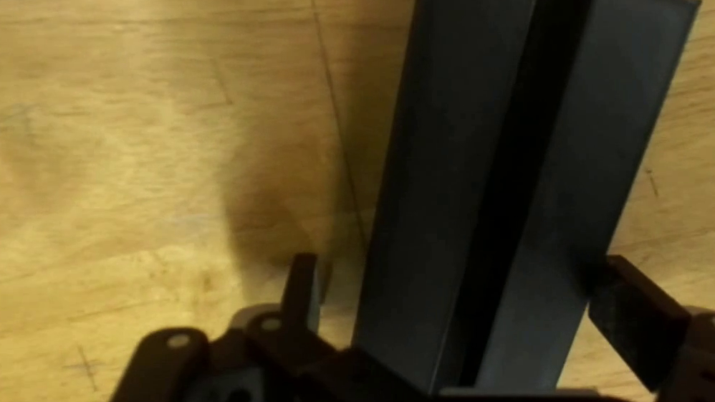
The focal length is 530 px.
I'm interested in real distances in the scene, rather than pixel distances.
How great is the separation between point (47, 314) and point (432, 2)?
0.147 meters

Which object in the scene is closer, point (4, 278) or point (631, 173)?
point (631, 173)

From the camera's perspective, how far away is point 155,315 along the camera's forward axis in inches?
6.56

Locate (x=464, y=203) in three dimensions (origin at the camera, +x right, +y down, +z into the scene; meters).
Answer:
(0.027, 0.001, 0.131)

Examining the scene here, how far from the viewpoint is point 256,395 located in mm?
115

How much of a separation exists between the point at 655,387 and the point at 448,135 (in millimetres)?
81

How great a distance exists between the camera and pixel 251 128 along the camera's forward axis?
5.72 inches

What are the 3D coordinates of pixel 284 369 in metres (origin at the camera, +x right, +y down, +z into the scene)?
(-0.014, 0.032, 0.101)

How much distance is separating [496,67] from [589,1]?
0.079ft

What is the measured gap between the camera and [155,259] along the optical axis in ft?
0.522

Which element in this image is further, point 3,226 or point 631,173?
point 3,226

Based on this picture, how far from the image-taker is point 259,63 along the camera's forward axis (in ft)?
0.456

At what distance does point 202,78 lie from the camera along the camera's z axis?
14.0 cm

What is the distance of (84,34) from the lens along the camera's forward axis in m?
0.135

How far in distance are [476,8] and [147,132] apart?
0.301 feet

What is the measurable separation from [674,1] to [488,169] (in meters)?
0.054

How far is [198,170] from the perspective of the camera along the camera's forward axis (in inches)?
5.87

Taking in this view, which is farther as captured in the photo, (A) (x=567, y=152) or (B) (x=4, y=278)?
(B) (x=4, y=278)

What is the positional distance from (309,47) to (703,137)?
0.372ft

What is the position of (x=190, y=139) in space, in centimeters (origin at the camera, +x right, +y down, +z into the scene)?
(-4.6, -1.7, 14.6)

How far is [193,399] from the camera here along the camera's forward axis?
0.103 metres
